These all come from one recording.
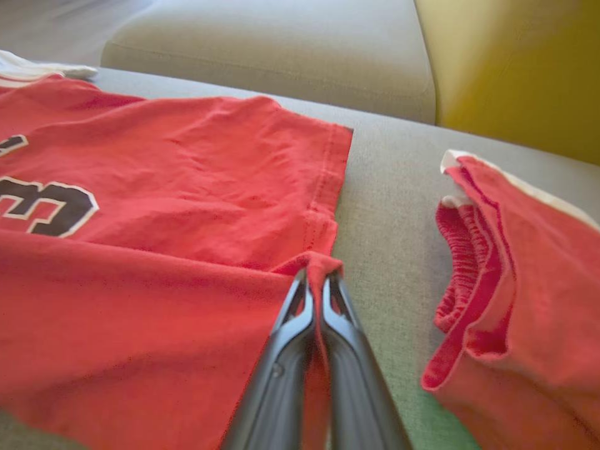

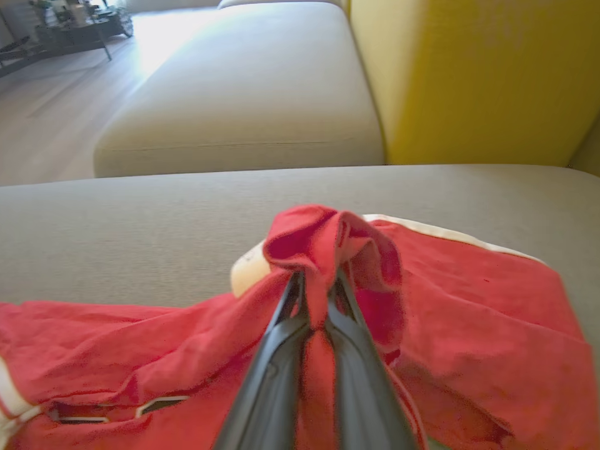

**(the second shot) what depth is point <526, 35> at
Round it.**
40 cm

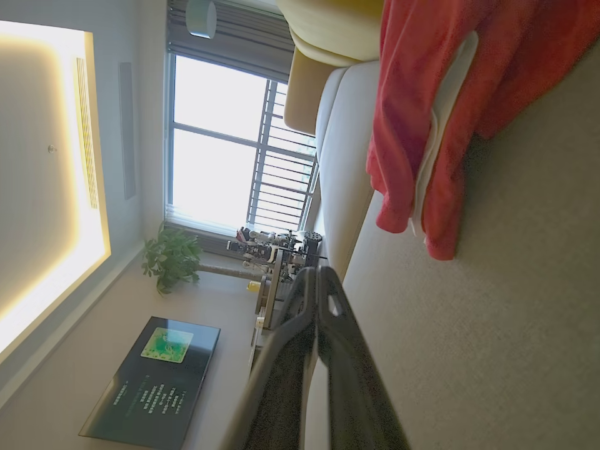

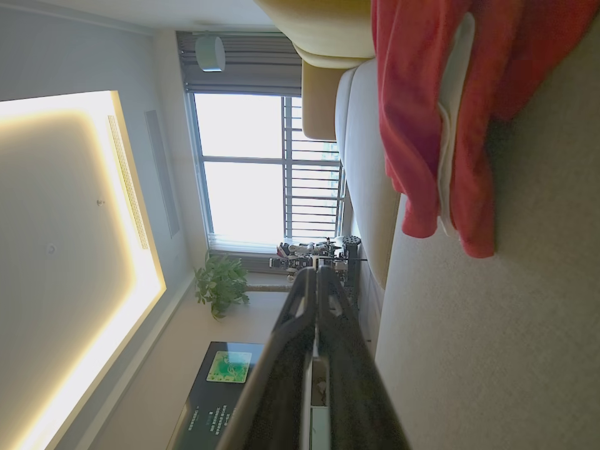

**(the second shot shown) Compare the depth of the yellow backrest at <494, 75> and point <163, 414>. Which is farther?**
the yellow backrest at <494, 75>

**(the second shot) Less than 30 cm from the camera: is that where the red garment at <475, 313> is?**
yes

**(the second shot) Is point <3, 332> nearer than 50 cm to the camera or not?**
yes

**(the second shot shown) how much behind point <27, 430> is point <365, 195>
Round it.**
18 cm

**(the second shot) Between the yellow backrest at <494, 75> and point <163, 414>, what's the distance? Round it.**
55 cm

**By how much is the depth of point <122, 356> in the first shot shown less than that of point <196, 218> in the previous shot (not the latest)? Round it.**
452 cm

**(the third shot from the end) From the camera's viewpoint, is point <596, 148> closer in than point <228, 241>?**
no

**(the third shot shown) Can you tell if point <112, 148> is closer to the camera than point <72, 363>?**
no

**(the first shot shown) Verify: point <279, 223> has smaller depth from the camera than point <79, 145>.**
yes

